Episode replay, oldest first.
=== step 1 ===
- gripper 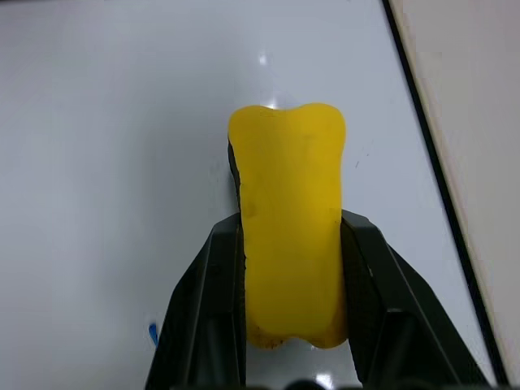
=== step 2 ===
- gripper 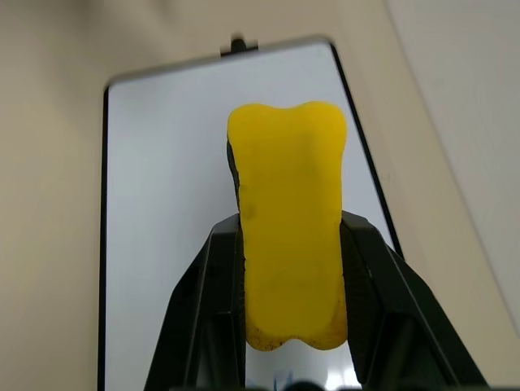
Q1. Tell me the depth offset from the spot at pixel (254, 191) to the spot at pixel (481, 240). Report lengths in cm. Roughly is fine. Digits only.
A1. 14

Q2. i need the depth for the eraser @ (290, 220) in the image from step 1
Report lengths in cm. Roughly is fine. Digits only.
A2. 8

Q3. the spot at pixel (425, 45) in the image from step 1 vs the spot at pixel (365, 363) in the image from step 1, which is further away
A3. spot at pixel (425, 45) in the image from step 1

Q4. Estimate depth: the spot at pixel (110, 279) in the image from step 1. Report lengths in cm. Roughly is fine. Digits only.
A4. 12

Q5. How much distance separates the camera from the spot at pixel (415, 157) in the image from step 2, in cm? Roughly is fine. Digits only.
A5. 24

